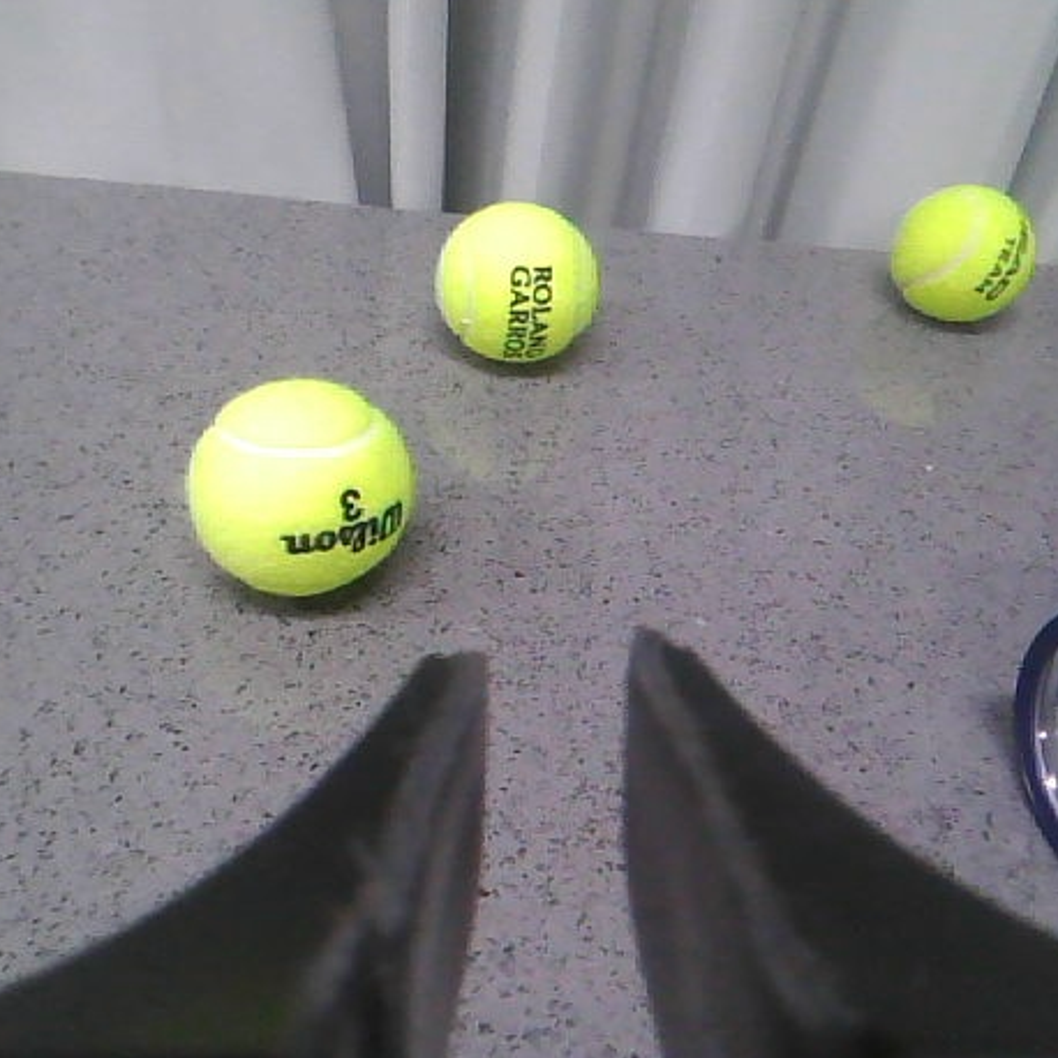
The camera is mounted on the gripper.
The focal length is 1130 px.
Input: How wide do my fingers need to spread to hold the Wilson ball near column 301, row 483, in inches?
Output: 2.7 in
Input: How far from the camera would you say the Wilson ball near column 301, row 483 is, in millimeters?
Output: 328 mm
